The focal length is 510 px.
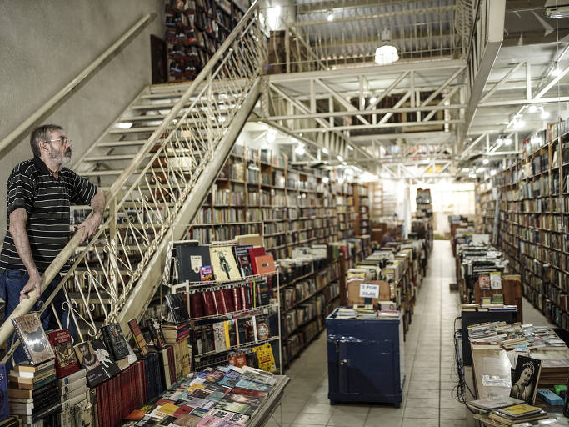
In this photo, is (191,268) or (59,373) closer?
(59,373)

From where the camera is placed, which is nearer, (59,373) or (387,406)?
(59,373)

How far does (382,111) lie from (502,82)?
4.56ft

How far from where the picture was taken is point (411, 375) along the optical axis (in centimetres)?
626

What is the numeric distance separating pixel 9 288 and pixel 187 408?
1.26 m

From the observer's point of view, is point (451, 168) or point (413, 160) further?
point (451, 168)

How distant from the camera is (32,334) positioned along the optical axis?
235 cm

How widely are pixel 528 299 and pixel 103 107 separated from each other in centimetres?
894

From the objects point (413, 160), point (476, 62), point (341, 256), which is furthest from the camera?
point (413, 160)

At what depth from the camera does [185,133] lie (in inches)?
243

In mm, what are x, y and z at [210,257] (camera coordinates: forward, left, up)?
(4239, 611, -361)

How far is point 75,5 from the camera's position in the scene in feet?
19.8

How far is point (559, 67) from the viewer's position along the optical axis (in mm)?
6390

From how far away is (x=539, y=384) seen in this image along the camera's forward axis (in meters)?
3.18

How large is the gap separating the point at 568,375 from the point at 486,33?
99.4 inches

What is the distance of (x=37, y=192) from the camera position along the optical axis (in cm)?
311

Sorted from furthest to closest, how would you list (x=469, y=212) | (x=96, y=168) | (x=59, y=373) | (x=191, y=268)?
(x=469, y=212), (x=96, y=168), (x=191, y=268), (x=59, y=373)

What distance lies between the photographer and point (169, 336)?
3486 millimetres

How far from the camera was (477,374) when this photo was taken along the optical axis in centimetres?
352

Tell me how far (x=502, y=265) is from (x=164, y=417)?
5.48 meters

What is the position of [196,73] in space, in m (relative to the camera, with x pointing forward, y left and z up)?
(8.28, 1.42, 2.25)

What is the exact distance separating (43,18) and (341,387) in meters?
4.97

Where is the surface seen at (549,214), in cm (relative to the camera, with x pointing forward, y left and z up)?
(876, -450, -2)
